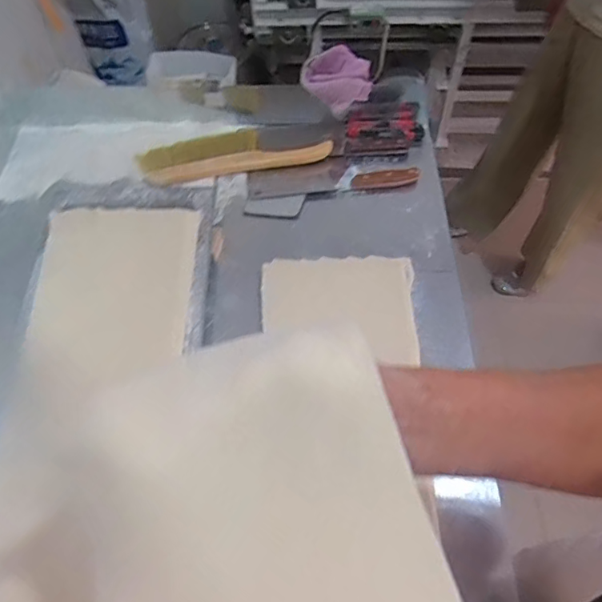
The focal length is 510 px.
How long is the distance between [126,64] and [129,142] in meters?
1.140

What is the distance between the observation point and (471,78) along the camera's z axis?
7.197 feet

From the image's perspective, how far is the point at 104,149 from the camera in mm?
993

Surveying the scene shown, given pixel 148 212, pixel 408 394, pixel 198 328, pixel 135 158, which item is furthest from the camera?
pixel 135 158

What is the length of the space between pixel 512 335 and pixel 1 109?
73.97 inches

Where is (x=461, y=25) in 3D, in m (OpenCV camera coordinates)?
(0.539, -0.927, 1.700)

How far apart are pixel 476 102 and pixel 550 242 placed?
726mm

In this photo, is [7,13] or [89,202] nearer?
[89,202]

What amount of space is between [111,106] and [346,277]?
58.9 cm

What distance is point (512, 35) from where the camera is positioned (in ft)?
5.970

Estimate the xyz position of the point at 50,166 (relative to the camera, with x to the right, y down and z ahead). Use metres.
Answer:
(-0.482, -0.258, 0.974)

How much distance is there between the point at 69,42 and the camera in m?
1.218

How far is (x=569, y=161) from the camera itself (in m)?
1.412

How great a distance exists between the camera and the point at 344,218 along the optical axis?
0.880 m

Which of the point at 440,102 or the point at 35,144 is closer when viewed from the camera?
the point at 35,144

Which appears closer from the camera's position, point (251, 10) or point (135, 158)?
point (135, 158)

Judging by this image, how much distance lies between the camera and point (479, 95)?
81.32 inches

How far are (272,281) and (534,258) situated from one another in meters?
1.339

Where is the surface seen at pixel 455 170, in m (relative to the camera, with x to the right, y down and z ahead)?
(0.712, -0.605, 2.338)

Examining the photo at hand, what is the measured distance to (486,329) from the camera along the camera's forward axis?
2.052 metres

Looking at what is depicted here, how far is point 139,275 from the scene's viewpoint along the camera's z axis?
0.756 metres

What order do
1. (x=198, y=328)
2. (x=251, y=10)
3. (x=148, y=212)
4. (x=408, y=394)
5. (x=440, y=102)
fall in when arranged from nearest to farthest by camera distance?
(x=408, y=394)
(x=198, y=328)
(x=148, y=212)
(x=251, y=10)
(x=440, y=102)

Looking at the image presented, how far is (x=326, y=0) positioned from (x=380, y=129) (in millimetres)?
830
